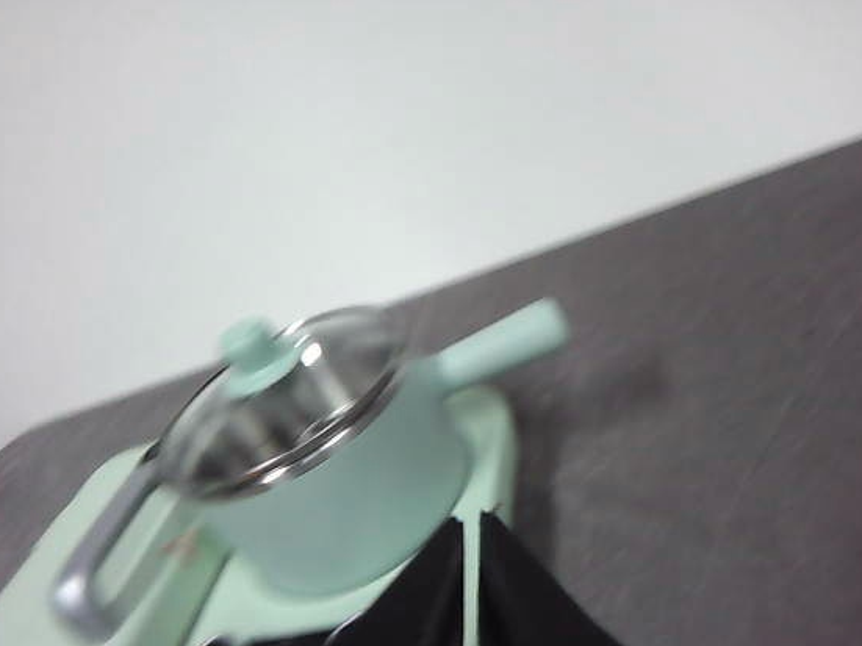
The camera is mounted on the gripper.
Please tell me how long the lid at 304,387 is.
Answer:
about 15.4 cm
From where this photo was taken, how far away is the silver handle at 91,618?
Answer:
about 37.7 cm
